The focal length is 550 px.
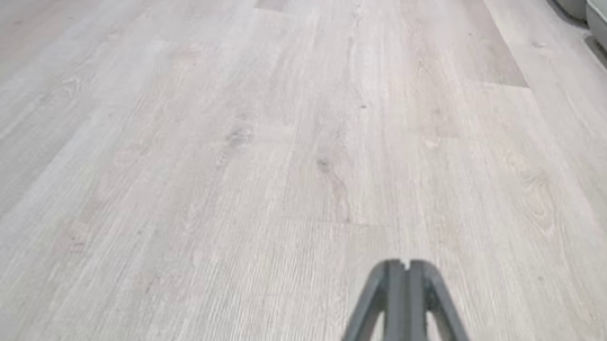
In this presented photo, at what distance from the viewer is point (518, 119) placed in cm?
117.8

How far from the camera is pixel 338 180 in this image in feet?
3.11

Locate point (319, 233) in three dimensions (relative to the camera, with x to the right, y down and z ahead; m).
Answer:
(0.024, 0.094, 0.836)

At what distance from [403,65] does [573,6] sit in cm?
81.7

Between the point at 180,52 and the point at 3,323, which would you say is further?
the point at 180,52

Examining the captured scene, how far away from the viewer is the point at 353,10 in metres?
1.68

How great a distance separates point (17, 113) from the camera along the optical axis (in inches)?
42.78

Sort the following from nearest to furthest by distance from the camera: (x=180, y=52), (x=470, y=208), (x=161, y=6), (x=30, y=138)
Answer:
(x=470, y=208), (x=30, y=138), (x=180, y=52), (x=161, y=6)

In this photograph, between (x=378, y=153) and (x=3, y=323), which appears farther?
(x=378, y=153)

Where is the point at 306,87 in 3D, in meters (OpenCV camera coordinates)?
(0.010, -0.180, 1.236)

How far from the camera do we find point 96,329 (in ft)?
2.26

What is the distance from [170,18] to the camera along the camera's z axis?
150.4 cm

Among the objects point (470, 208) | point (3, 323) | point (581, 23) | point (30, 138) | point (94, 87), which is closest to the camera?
point (3, 323)

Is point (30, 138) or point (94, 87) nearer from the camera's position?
point (30, 138)

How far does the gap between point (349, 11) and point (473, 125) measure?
2.202 ft

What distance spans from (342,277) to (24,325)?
0.38 metres

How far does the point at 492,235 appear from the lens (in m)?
0.84

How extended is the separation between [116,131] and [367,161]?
17.24 inches

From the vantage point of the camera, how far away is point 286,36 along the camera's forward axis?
1.47 m

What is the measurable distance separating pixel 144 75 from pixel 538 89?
0.90 metres

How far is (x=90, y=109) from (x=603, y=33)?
4.355 ft

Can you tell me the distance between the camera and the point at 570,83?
54.05 inches

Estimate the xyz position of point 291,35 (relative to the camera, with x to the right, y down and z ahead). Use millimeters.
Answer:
(-26, -344, 1472)
